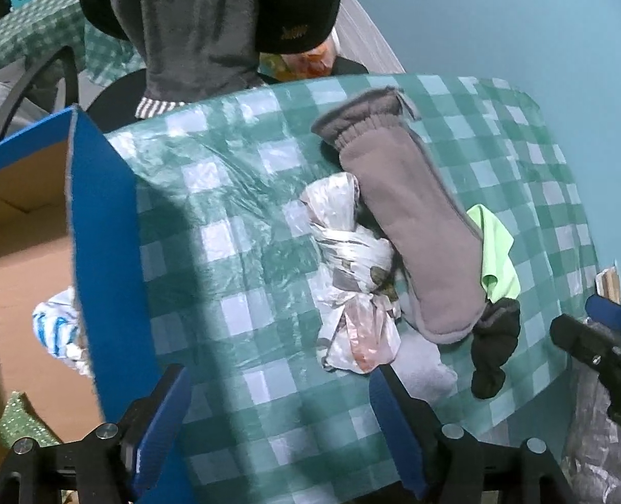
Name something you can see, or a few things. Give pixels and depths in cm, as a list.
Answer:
- blue cardboard box (112, 248): 16.5 cm
- knotted plastic bag (352, 269): 20.9 cm
- table (230, 299): 22.9 cm

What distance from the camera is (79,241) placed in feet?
0.39

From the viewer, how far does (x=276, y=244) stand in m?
0.24

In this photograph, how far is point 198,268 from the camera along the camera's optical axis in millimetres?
229

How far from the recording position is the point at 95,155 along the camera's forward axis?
152mm

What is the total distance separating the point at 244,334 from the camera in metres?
0.23

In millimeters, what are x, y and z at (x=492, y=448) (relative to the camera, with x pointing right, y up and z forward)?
(55, -54, 66)

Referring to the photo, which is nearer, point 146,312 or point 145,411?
point 145,411

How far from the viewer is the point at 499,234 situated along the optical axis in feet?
0.86

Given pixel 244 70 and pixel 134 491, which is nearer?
pixel 134 491

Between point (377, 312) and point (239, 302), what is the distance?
0.334 ft

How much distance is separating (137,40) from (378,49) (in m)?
0.63

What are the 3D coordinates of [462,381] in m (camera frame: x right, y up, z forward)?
(0.144, -0.114, 0.247)

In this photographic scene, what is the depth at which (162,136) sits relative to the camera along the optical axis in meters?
0.24

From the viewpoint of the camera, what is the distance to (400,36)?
0.64m

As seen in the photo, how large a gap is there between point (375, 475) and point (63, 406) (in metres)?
0.28

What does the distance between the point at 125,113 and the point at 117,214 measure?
43.2cm

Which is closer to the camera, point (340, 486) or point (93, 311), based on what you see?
point (93, 311)
